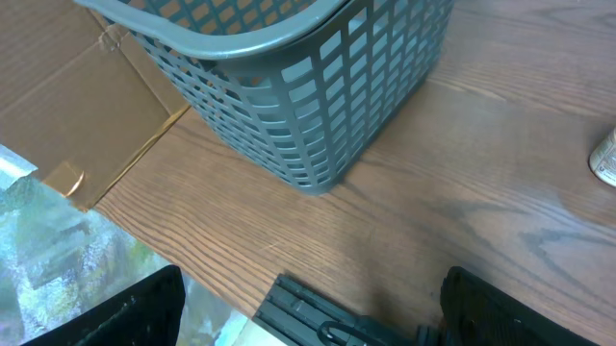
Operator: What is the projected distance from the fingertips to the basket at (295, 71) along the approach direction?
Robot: Around 172 millimetres
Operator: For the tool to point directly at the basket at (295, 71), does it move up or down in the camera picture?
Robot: Up
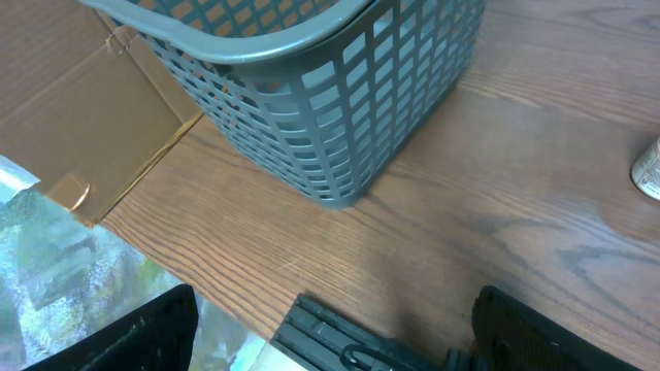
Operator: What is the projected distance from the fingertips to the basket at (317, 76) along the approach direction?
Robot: Around 171 millimetres
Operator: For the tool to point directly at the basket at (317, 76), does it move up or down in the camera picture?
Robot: Up
